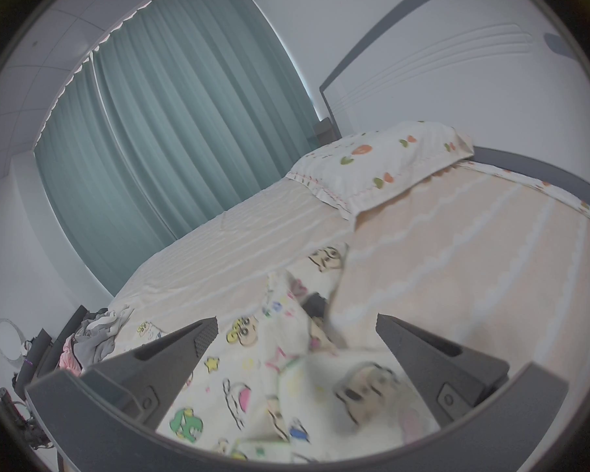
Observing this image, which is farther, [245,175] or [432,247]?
[245,175]

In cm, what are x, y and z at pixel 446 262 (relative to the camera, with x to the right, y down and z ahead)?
(17.5, 3.1, 15.3)

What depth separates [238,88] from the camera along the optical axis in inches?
40.12

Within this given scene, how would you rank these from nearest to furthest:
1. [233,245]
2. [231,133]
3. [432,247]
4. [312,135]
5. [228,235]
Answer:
[432,247], [233,245], [228,235], [231,133], [312,135]

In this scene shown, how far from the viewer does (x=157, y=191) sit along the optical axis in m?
1.208

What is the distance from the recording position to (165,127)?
1003 mm

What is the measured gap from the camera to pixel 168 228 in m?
1.361

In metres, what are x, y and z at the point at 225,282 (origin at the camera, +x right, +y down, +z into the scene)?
(-0.146, 0.098, 0.334)

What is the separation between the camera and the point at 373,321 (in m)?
0.146

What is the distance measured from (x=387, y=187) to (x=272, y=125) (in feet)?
4.200

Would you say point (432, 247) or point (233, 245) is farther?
point (233, 245)

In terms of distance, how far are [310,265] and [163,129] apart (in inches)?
64.38

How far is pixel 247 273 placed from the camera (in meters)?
0.327

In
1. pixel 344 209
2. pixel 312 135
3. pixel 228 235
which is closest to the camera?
pixel 344 209

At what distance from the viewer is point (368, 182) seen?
28.8 cm

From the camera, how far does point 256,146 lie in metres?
1.239

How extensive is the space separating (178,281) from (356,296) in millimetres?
531

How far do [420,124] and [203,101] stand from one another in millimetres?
1457

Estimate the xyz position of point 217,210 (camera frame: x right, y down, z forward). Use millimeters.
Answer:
(-675, -225, 1383)

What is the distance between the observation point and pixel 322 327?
0.164 m

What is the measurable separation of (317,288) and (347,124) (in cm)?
98.7

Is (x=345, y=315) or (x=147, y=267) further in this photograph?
(x=147, y=267)

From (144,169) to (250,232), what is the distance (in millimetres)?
1436
